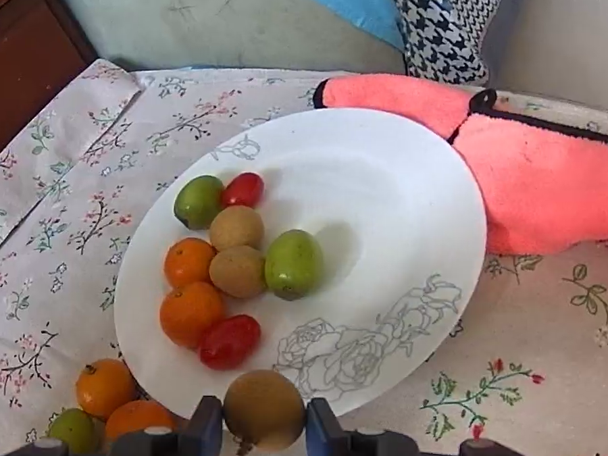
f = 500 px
Which way the brown fruit near (236, 271) moves to reach the white plate near (390, 203), left or right in the image: right.
For the brown fruit near (236, 271) versus the pink towel near (555, 185) in the camera frame, the vertical direction is down.
The pink towel near (555, 185) is placed, relative to the white plate near (390, 203), to the right in this shot.
